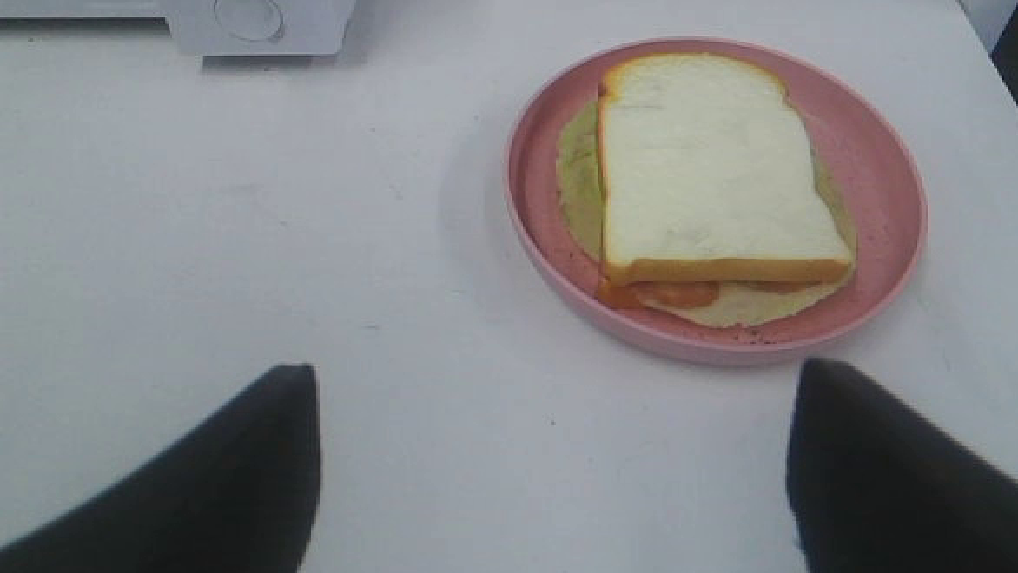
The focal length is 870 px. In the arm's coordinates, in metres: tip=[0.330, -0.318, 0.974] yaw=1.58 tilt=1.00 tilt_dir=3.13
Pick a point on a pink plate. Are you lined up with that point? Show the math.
Pink plate: at (878, 171)
Where the gripper would land if lowered vertically: below the picture
Error right in the picture ≈ 0.182 m
Error up in the picture ≈ 0.235 m
Picture right, in the arm's axes = (cos(yaw), sin(yaw)) = (cos(1.58), sin(1.58)) = (-0.009, 1.000)
Picture up, in the arm's axes = (-sin(yaw), cos(yaw)) = (-1.000, -0.009)
Move = error right × picture right + error up × picture up = 0.182 × (-0.009, 1.000) + 0.235 × (-1.000, -0.009) = (-0.237, 0.180) m
Target = tip + move = (0.330, -0.318) + (-0.237, 0.180) = (0.093, -0.138) m
Length of the move = √((-0.237)² + 0.180²) = 0.298 m
Lined up (within 0.02 m)? 0.298 ≥ 0.02, so no
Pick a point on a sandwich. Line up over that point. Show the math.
Sandwich: at (706, 171)
Where the gripper would land if lowered vertically: below the picture
Error right in the picture ≈ 0.082 m
Error up in the picture ≈ 0.207 m
Picture right, in the arm's axes = (cos(yaw), sin(yaw)) = (cos(1.58), sin(1.58)) = (-0.009, 1.000)
Picture up, in the arm's axes = (-sin(yaw), cos(yaw)) = (-1.000, -0.009)
Move = error right × picture right + error up × picture up = 0.082 × (-0.009, 1.000) + 0.207 × (-1.000, -0.009) = (-0.208, 0.080) m
Target = tip + move = (0.330, -0.318) + (-0.208, 0.080) = (0.122, -0.238) m
Length of the move = √((-0.208)² + 0.080²) = 0.223 m
Lined up to begin with (within 0.02 m)? 0.223 ≥ 0.02, so no
